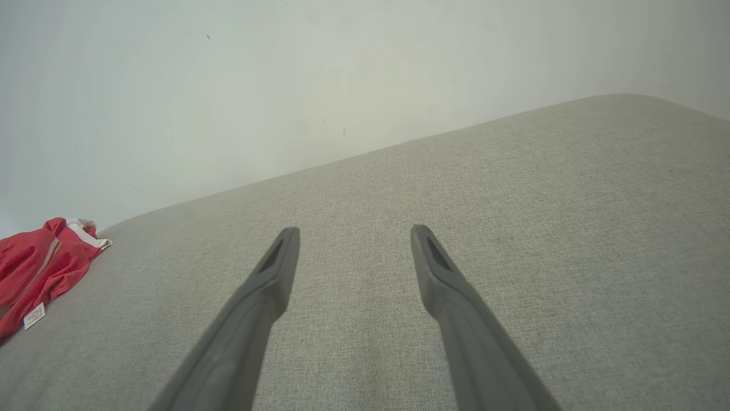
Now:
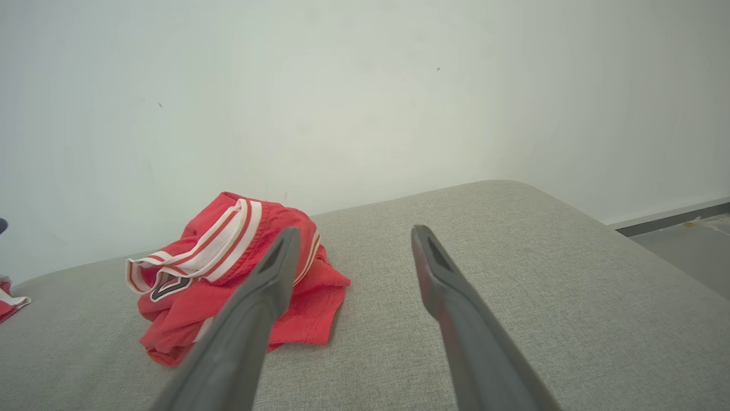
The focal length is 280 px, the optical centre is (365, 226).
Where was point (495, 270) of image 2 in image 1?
[645, 198]
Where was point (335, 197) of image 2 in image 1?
[400, 130]
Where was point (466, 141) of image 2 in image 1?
[568, 47]
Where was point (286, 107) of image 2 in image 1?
[343, 20]
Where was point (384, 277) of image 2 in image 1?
[483, 209]
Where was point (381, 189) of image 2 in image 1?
[455, 118]
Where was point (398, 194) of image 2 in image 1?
[475, 123]
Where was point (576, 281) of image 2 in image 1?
out of view
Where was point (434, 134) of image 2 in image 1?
[527, 40]
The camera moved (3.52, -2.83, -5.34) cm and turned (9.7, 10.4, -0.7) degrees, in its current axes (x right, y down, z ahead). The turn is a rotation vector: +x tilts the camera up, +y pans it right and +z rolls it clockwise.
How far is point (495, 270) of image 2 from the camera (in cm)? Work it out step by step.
Same point in image 1: (645, 198)
Lens distortion: too large to triangulate
Depth ≈ 29.7 cm
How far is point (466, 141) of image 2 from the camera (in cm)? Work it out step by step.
Same point in image 1: (568, 47)
Lens distortion: too large to triangulate
Depth ≈ 62.7 cm
